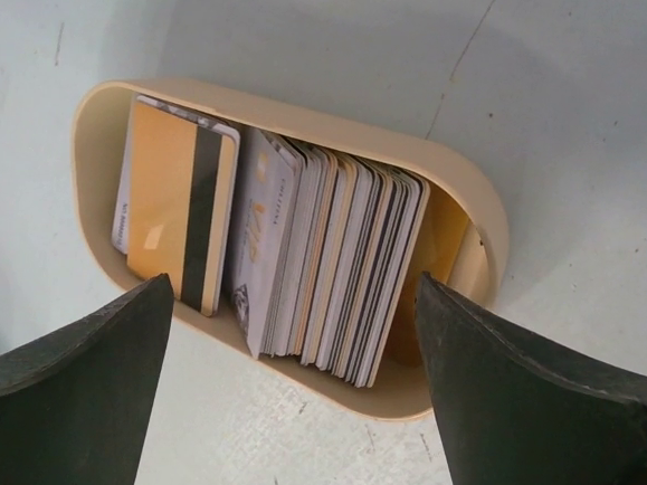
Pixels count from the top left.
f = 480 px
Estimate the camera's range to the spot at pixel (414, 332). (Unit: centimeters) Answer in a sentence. In camera coordinates, the spot at pixel (414, 332) has a depth of 19.6 cm.
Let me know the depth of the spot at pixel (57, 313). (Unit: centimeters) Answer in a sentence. The spot at pixel (57, 313) appears at a camera distance of 35.2 cm.
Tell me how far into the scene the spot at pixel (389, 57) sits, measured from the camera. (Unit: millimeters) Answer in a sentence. From the viewpoint of this photo, the spot at pixel (389, 57) is 178 mm away.
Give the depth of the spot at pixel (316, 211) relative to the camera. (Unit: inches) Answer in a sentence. Along the camera's viewing axis, the spot at pixel (316, 211) is 6.6 in out.
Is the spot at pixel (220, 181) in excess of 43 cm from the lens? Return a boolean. false
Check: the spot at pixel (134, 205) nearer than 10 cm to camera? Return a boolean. false
